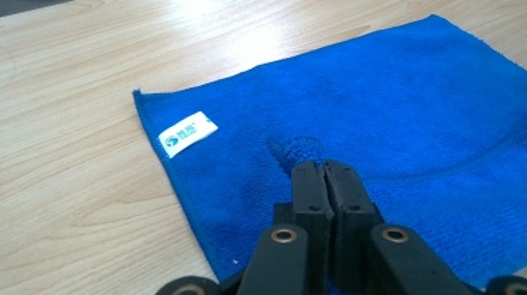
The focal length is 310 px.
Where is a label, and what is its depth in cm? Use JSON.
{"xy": [188, 131], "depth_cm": 19.9}
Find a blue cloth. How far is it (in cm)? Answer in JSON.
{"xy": [425, 106], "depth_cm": 22.6}
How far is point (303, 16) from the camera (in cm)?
29.6
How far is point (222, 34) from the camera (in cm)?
26.8
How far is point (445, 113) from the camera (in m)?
0.22
